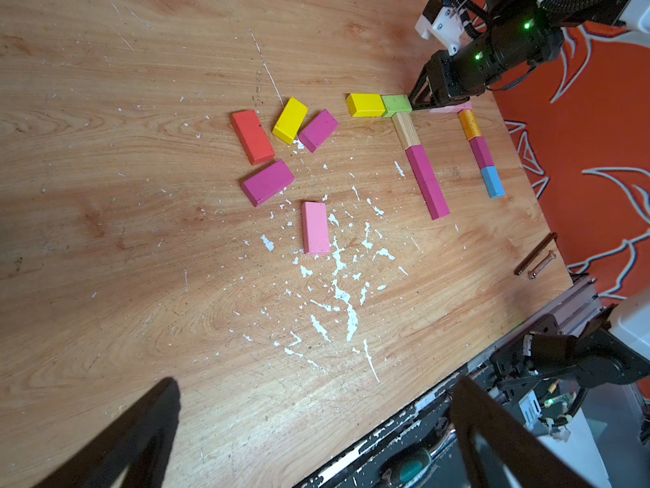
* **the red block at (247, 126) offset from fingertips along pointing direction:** 288 millimeters
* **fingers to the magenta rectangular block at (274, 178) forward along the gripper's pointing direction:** 259 millimeters
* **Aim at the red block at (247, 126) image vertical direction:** up
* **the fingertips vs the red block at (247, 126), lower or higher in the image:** lower
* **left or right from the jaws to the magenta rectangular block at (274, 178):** left
